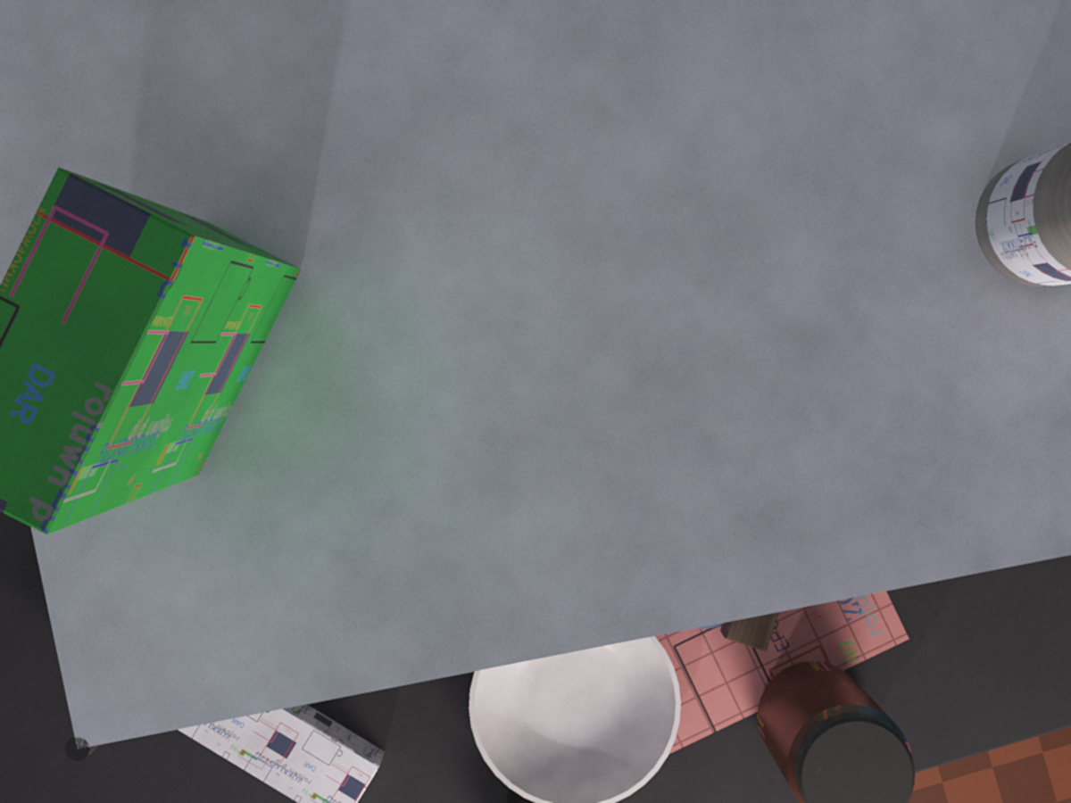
d_depth(the bowl seen at (578, 721), the box seen at (121, 349)) (cm) = 61.5
the jar seen at (834, 738) to the box seen at (121, 349) straight line (cm) = 57.5
distance from camera to the jar seen at (834, 738) (cm) = 86.9
the spot at (1037, 241) camera depth (cm) = 51.3
farther item, the spot at (321, 737) vs the spot at (646, 113) = spot at (321, 737)
real distance the spot at (1037, 241) to the spot at (646, 113) (cm) = 14.5
the spot at (543, 670) distance to camera (cm) = 101.1
